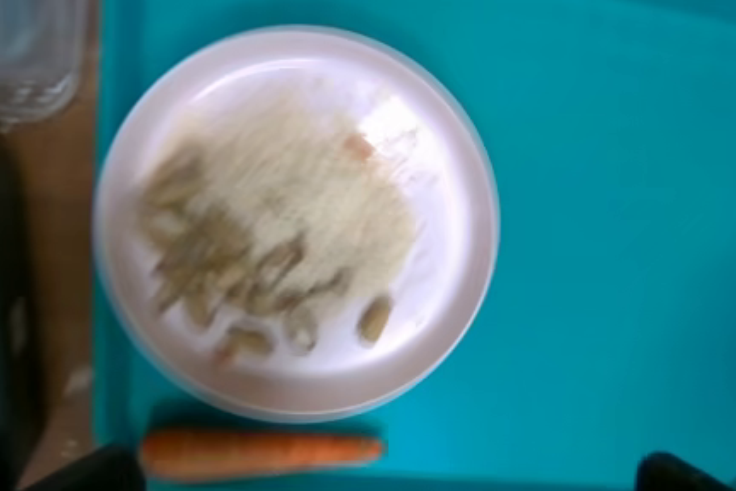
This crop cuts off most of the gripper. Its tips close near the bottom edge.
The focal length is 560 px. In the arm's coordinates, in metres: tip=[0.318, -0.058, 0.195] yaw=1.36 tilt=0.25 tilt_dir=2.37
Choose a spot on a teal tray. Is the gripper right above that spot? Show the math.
Teal tray: at (697, 103)
Going straight down, the gripper lands at: (338, 254)
Error right in the image: about 0.190 m
Error up in the image: about 0.076 m
Image right, in the arm's axes = (cos(yaw), sin(yaw)) = (cos(1.36), sin(1.36)) = (0.209, 0.978)
Image up, in the arm's axes = (-sin(yaw), cos(yaw)) = (-0.978, 0.209)
Move = error right * image right + error up * image up = 0.190 * (0.209, 0.978) + 0.076 * (-0.978, 0.209) = (-0.035, 0.202) m
Target = tip + move = (0.318, -0.058) + (-0.035, 0.202) = (0.283, 0.144) m
Distance to move = sqrt((-0.035)^2 + 0.202^2) = 0.205 m
Lined up (within 0.02 m)? 0.205 >= 0.02, so no
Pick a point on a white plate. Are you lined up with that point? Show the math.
White plate: at (326, 386)
Going straight down, the gripper lands at: (338, 254)
Error right in the image: about -0.007 m
Error up in the image: about -0.072 m
Image right, in the arm's axes = (cos(yaw), sin(yaw)) = (cos(1.36), sin(1.36)) = (0.209, 0.978)
Image up, in the arm's axes = (-sin(yaw), cos(yaw)) = (-0.978, 0.209)
Move = error right * image right + error up * image up = -0.007 * (0.209, 0.978) + (-0.072) * (-0.978, 0.209) = (0.069, -0.022) m
Target = tip + move = (0.318, -0.058) + (0.069, -0.022) = (0.387, -0.080) m
Distance to move = sqrt(0.069^2 + (-0.022)^2) = 0.072 m
Lined up (within 0.02 m)? 0.072 >= 0.02, so no
